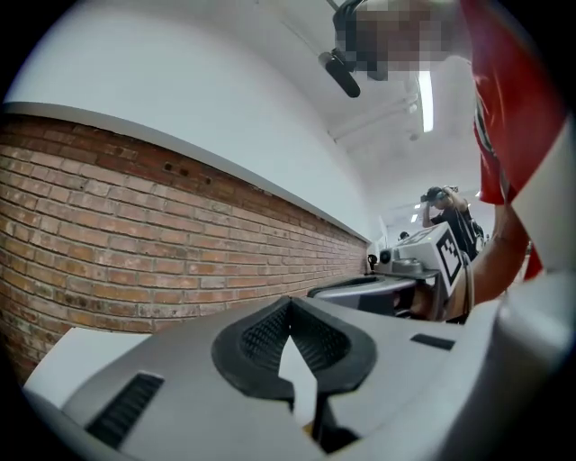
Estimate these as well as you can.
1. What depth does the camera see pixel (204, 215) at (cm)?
58.1
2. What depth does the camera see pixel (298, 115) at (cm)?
118.9
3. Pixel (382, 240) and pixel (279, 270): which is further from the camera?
pixel (382, 240)
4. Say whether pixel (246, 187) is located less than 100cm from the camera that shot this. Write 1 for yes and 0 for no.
1
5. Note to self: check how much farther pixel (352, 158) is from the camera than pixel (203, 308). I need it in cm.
220.2
